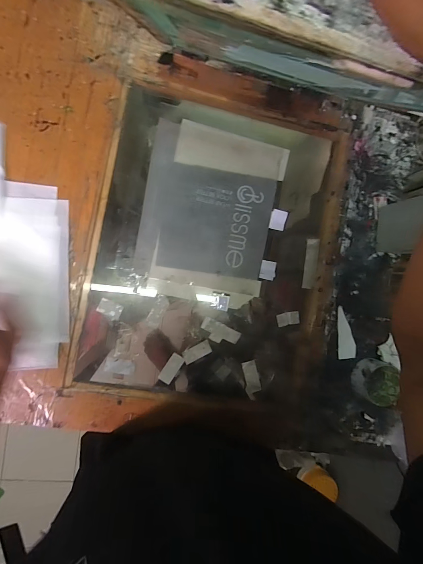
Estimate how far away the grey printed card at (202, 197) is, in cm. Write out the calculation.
Edge pixels: (224, 130), (190, 285)
Physical span ≈ 30.2 cm
Span in the image = sqrt((224 - 190)^2 + (285 - 130)^2) = 159 px
Focal length ≈ 280 px
Distance from the camera = focal length * physical span / span in the image = 280 * 30.2 / 159 = 53.2 cm
